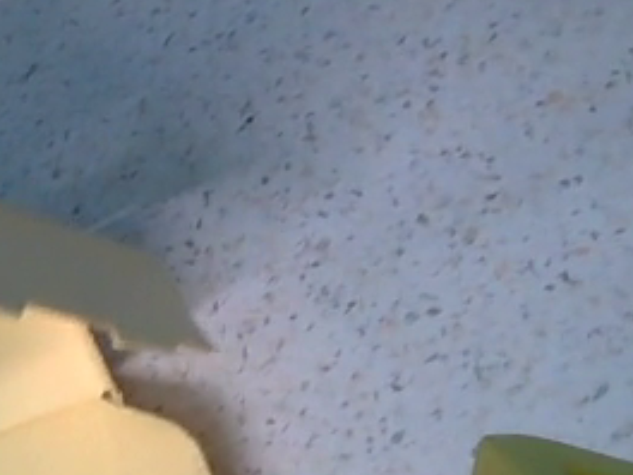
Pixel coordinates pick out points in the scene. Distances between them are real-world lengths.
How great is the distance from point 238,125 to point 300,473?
0.342 feet

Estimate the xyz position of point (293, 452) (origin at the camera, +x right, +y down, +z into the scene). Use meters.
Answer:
(-0.007, 0.059, 0.272)

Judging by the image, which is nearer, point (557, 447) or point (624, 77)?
point (557, 447)

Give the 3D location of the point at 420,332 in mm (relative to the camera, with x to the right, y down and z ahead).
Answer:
(27, 24, 257)

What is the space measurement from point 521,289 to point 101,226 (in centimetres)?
14.2

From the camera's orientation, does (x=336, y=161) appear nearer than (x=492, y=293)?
No

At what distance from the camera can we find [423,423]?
0.255 metres

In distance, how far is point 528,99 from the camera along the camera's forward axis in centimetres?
25.0

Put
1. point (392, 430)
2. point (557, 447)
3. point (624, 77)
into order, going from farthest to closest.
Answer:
point (392, 430) → point (624, 77) → point (557, 447)

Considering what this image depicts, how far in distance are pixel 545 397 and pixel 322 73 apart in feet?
0.357

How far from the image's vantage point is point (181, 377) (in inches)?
11.53

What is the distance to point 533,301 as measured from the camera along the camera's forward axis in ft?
0.803

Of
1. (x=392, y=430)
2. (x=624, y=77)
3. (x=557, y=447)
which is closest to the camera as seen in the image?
(x=557, y=447)

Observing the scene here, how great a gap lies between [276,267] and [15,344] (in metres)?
0.091

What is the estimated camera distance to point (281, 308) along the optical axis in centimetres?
27.9

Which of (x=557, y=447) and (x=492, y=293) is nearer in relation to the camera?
(x=557, y=447)

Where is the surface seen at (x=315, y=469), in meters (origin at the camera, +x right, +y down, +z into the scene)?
(-0.001, 0.063, 0.268)

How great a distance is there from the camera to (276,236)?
282mm

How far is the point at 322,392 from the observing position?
27.0 centimetres

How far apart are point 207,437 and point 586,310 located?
0.116 metres

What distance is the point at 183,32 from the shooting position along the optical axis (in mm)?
307

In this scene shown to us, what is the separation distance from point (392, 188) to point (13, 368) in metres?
0.137

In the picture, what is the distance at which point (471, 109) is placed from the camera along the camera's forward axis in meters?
0.257
